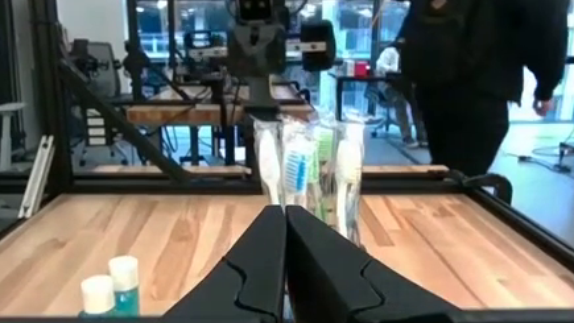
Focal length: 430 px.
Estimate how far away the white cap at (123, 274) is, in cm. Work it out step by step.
Physical size: about 2.6 cm
Opposite edges: (123, 256), (123, 290)
Size in pixels = 290 - 256 = 34 px
Depth = focal length * physical size / size in pixels = 430 * 2.6 / 34 = 32.9 cm
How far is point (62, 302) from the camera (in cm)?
44.3
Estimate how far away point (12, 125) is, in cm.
236.8
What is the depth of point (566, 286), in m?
0.464
